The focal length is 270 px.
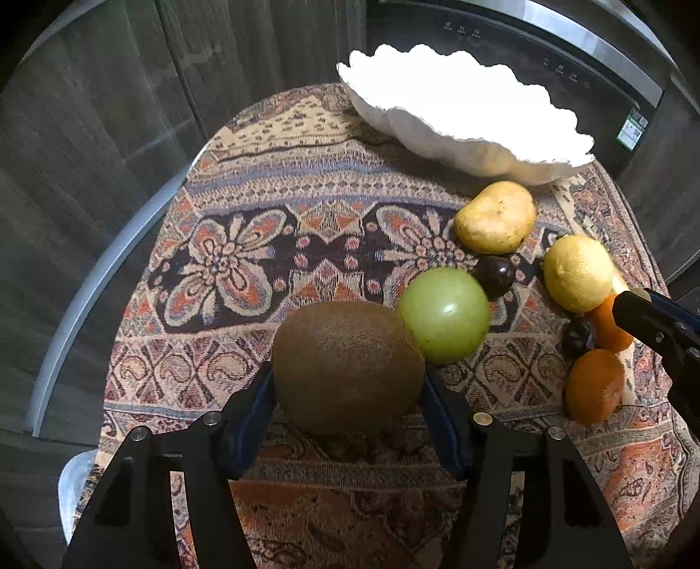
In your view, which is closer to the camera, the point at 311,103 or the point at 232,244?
the point at 232,244

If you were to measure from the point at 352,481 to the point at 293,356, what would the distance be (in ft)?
0.264

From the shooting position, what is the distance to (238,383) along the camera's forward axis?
0.458 feet

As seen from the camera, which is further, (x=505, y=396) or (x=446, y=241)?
(x=446, y=241)

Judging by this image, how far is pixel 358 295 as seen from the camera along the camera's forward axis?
16.2 centimetres

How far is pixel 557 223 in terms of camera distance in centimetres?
18.9

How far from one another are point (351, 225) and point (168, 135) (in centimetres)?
30.5

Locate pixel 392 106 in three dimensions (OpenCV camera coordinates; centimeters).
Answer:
(3.4, -14.2, 16.1)

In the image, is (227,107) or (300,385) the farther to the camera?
(227,107)

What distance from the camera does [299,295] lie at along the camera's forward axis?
0.161 metres

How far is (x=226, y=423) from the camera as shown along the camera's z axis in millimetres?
72

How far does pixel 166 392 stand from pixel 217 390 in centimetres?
4.0

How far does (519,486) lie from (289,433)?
13.5cm

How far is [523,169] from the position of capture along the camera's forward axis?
0.153 metres

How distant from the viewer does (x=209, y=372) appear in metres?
0.142

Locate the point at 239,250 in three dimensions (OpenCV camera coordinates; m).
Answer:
(-0.076, -0.033, 0.178)

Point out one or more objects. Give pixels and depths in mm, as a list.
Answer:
- green apple [444,315]: 115 mm
- large brown kiwi [348,350]: 93 mm

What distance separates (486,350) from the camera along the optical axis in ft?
0.476
